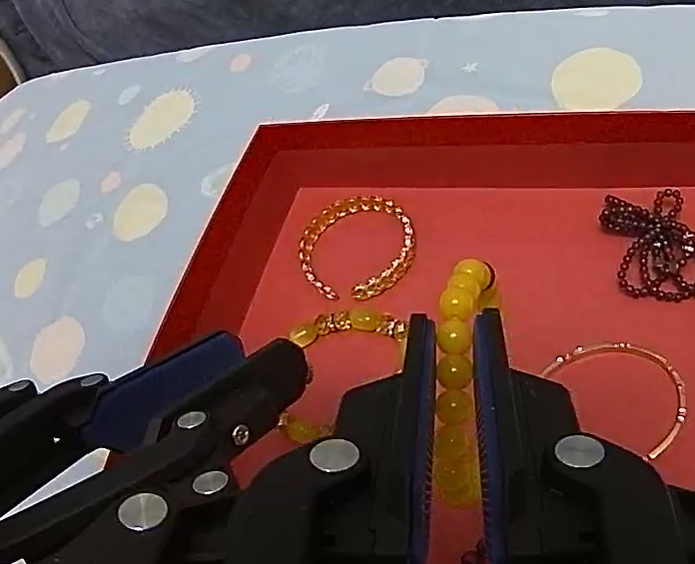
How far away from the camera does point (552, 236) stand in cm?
26.4

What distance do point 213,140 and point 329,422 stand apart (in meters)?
0.227

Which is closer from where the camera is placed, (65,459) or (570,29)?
(65,459)

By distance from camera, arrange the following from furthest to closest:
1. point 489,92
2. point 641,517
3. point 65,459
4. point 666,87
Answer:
point 489,92
point 666,87
point 65,459
point 641,517

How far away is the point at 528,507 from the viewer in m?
0.074

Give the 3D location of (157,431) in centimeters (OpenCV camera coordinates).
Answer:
(-4.4, 3.5, 13.4)

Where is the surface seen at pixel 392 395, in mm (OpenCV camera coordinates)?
(7, 19, 99)

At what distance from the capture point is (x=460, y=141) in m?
0.271

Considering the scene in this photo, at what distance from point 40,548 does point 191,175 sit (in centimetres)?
32.4

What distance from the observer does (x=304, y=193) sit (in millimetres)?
338

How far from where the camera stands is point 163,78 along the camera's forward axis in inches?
19.02

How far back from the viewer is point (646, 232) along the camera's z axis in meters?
0.237

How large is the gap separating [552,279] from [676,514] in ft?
0.641

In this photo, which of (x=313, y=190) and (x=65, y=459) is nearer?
(x=65, y=459)

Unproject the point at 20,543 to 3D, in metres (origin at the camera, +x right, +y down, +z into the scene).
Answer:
(-0.059, 0.048, 0.092)

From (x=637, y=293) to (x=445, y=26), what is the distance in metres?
0.236

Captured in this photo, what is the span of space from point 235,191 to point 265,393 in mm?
164

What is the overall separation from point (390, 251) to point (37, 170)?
1.173ft

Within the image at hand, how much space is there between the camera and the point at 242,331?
0.994ft

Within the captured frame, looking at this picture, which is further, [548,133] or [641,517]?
[548,133]

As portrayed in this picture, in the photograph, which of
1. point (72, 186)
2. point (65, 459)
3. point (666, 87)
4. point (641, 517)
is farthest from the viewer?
point (72, 186)

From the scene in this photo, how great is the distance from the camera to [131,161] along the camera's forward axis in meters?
0.431

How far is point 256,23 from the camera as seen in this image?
0.884 metres
